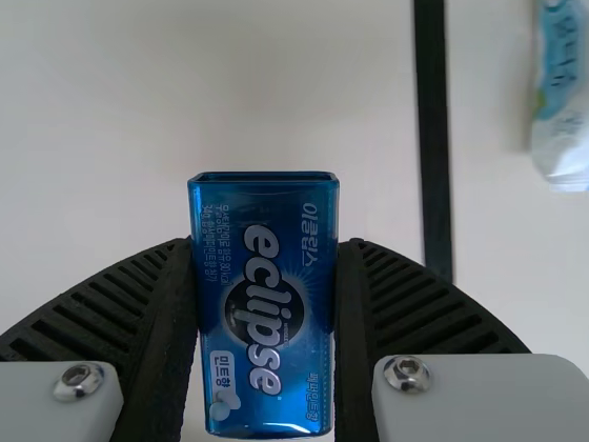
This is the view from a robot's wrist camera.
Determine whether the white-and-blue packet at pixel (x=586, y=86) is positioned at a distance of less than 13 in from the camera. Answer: Yes.
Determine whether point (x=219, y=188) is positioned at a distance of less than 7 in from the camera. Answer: Yes.
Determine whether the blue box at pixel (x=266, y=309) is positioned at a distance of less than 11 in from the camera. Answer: Yes.
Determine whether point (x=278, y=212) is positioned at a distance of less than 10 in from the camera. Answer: Yes.
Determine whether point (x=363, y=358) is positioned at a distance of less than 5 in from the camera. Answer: Yes.
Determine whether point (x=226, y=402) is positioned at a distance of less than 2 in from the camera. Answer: No.
